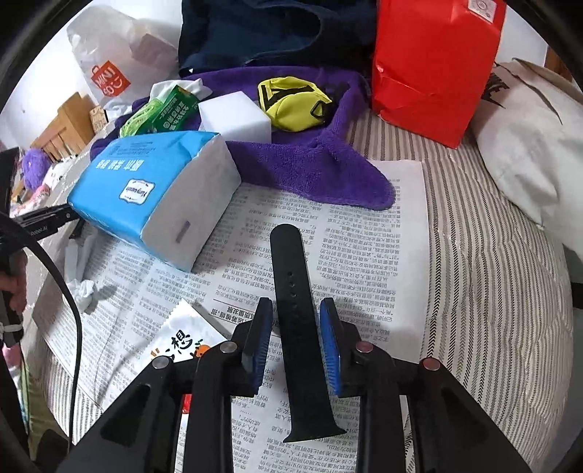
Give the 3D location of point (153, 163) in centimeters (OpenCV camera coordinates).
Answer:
(-8.9, -5.3, 11.3)

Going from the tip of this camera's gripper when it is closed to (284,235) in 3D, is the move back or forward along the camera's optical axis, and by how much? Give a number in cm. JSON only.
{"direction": "forward", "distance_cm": 1.9}

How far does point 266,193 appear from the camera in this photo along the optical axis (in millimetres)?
170

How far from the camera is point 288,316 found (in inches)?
4.78

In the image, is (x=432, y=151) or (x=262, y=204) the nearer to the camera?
(x=262, y=204)

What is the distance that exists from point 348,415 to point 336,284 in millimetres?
78

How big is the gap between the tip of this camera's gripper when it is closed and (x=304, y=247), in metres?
0.040

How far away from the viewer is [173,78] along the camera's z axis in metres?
0.329

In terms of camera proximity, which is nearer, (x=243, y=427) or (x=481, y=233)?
(x=243, y=427)

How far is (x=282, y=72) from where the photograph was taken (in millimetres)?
247

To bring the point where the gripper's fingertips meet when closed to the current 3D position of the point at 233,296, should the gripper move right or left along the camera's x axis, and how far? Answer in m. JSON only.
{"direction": "left", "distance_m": 0.040}

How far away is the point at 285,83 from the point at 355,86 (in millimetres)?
84

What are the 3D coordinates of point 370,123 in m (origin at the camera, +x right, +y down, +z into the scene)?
(0.083, -0.139, 0.214)

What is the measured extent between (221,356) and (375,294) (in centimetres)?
9.3

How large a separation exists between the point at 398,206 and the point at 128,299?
0.216 metres

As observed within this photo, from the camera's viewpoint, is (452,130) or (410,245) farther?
(452,130)

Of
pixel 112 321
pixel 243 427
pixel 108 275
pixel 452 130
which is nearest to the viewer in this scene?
pixel 243 427

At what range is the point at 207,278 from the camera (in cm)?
13.9

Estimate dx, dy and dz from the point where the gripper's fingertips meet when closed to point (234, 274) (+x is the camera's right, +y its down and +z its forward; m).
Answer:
(-0.041, -0.019, 0.010)

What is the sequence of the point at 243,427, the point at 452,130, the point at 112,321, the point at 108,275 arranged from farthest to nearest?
the point at 452,130, the point at 108,275, the point at 112,321, the point at 243,427

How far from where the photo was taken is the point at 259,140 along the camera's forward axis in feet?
0.587

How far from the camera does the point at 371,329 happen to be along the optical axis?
0.117 m

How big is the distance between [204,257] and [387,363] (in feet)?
0.426

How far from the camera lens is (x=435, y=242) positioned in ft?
0.464

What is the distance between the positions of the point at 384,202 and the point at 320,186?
0.159ft

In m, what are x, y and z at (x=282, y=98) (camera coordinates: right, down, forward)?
(-0.013, -0.142, 0.179)

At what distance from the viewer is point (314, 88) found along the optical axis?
0.725 ft
